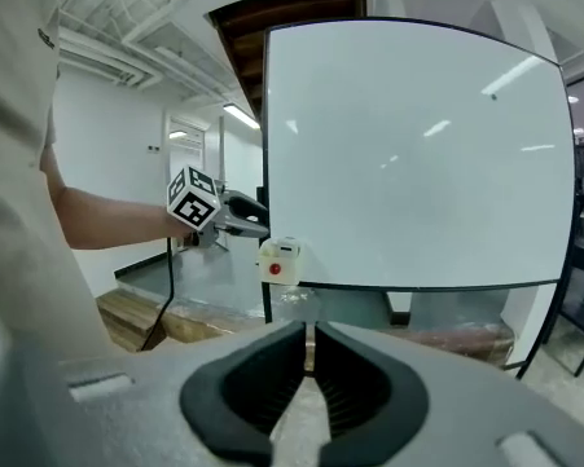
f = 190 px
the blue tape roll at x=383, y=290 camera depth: Can't see any blue tape roll.
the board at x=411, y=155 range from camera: 46.9 cm.
